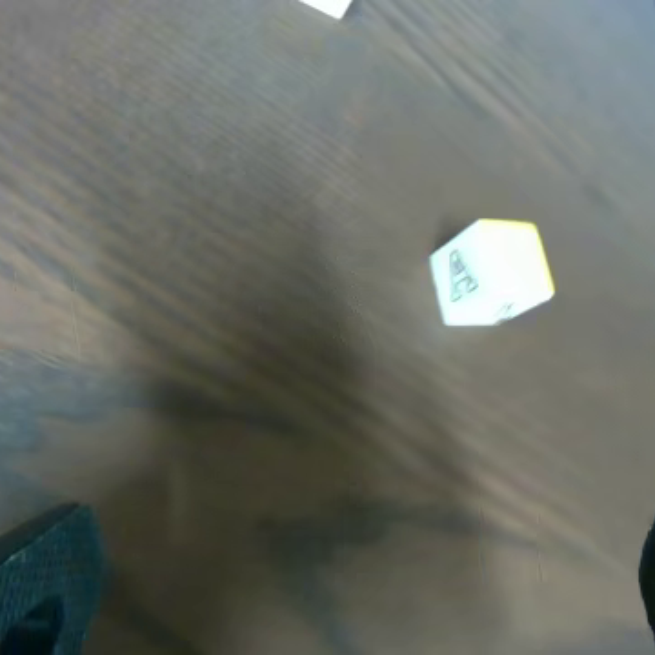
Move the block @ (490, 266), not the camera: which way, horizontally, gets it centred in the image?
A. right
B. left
B
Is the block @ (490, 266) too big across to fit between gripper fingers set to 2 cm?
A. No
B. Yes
B
